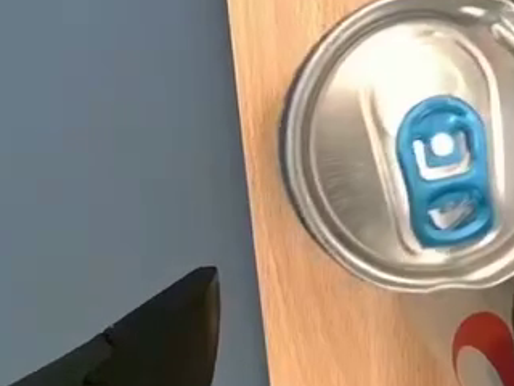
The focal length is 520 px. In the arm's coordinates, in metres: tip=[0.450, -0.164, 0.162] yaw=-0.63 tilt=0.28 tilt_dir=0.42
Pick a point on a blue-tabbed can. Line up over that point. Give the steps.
Blue-tabbed can: at (437, 139)
Spot straight below the gripper: (301, 213)
Error right in the image: about 0.013 m
Error up in the image: about 0.033 m
Image right, in the arm's axes = (cos(yaw), sin(yaw)) = (cos(-0.63), sin(-0.63)) = (0.808, -0.589)
Image up, in the arm's axes = (-sin(yaw), cos(yaw)) = (0.589, 0.808)
Move = error right * image right + error up * image up = 0.013 * (0.808, -0.589) + 0.033 * (0.589, 0.808) = (0.030, 0.019) m
Goal = tip + move = (0.450, -0.164) + (0.030, 0.019) = (0.480, -0.145) m
Distance to move = sqrt(0.030^2 + 0.019^2) = 0.036 m
Lined up before the move (within 0.02 m)? 0.036 >= 0.02, so no
